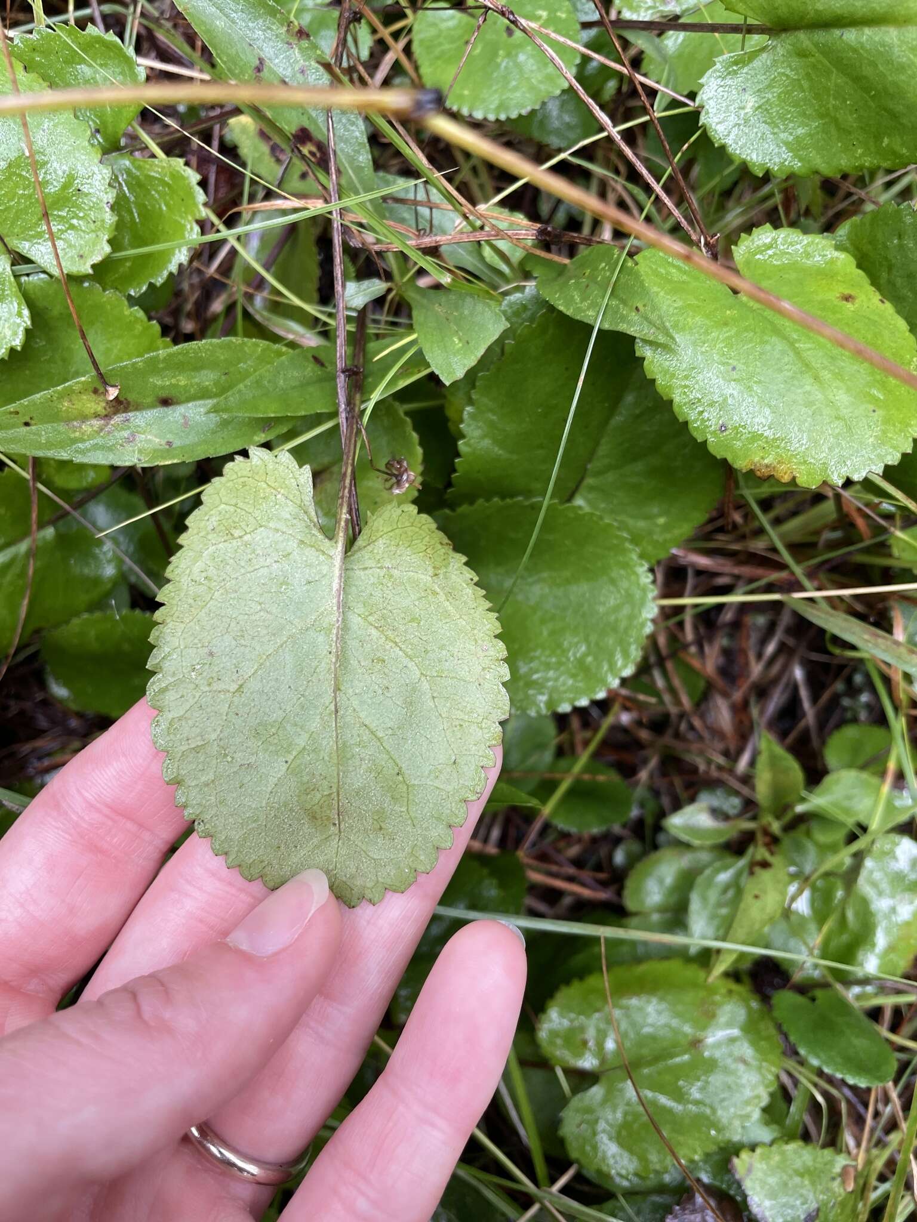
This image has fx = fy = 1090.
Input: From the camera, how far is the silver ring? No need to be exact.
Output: 0.18 m
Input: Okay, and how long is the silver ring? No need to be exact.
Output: 0.02 m
